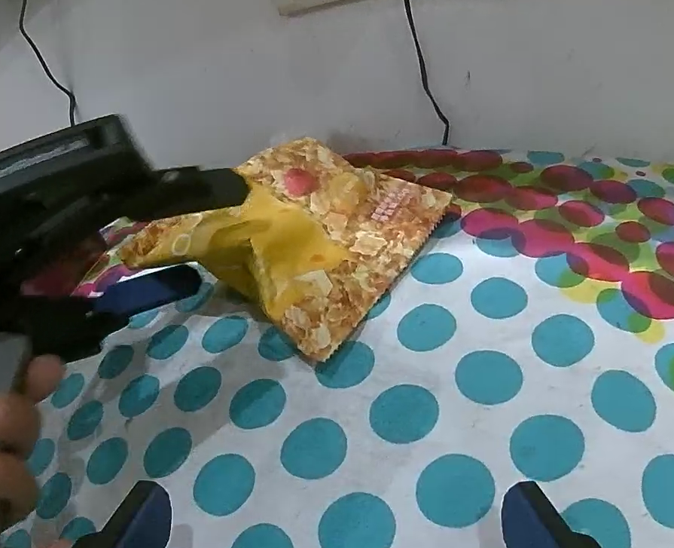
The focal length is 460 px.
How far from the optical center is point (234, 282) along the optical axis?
21.8 centimetres

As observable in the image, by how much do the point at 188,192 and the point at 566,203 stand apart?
187 mm

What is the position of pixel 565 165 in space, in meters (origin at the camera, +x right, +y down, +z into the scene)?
(0.140, -0.073, 0.259)

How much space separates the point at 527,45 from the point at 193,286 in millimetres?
244

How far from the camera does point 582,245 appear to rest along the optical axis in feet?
0.647

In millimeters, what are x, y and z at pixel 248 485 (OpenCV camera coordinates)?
(-31, 72, 146)

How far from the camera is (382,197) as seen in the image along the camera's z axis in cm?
24.8

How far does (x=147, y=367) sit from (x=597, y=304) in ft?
0.685

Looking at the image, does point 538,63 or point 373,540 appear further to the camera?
point 538,63

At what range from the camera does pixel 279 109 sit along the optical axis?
0.354 metres

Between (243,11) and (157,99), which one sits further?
(157,99)

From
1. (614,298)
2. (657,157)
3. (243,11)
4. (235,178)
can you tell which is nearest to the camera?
(614,298)

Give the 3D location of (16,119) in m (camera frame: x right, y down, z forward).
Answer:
(-0.418, -0.228, 0.487)

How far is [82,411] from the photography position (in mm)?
203

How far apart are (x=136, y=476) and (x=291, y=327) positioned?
0.089 meters

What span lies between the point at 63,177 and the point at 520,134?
269mm

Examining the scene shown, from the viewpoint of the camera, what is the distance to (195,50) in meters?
0.343

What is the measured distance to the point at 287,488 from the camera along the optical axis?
141 mm

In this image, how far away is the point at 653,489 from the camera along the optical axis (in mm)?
103

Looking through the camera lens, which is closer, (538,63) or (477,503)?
(477,503)

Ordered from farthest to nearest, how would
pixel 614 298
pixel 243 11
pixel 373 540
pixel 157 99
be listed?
pixel 157 99
pixel 243 11
pixel 614 298
pixel 373 540

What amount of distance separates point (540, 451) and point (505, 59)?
23.7 cm

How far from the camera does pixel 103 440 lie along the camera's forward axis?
0.184 metres
